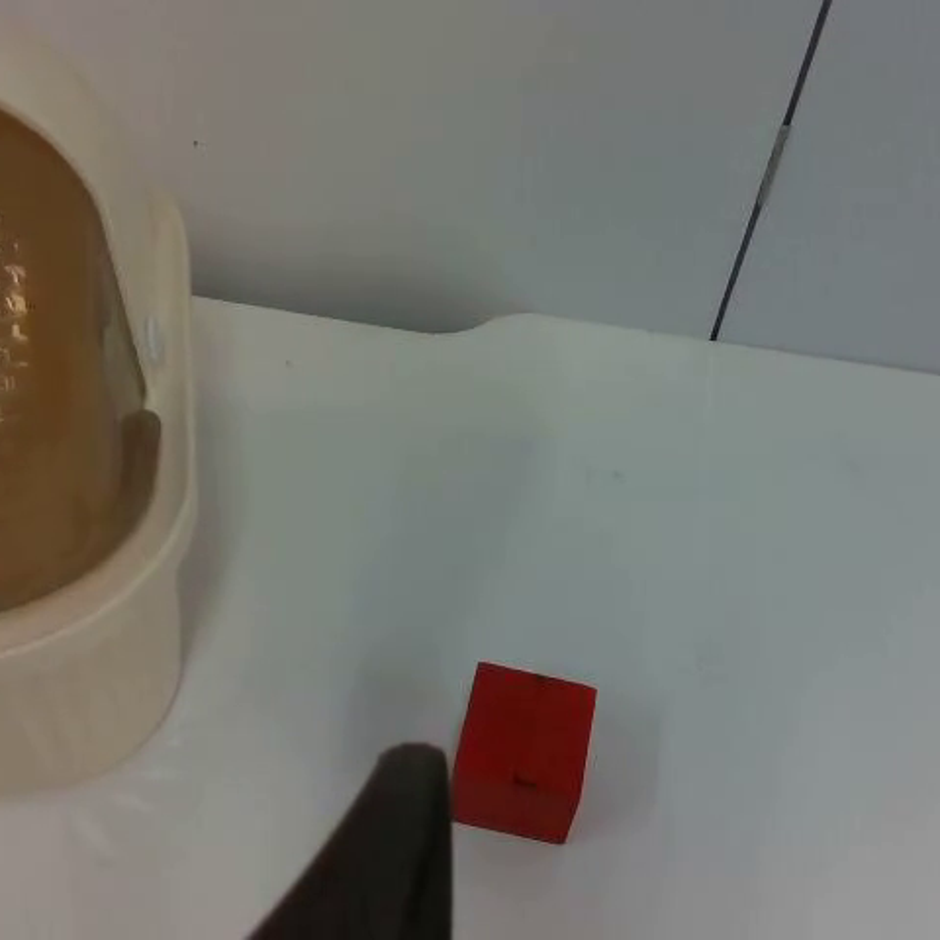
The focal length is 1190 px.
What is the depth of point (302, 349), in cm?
65.5
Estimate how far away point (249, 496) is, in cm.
58.9
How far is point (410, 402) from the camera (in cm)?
63.9
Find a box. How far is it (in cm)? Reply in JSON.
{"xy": [36, 647], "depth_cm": 37.2}
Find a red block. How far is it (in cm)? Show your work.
Pixel: (525, 751)
Edge pixels: (505, 833), (539, 675)
Span in the image = sqrt((539 - 505)**2 + (833 - 675)**2) = 162 px
Physical span ~ 6.8 cm
Distance from the camera = focal length * physical span / span in the image = 1190 * 6.8 / 162 = 50.0 cm
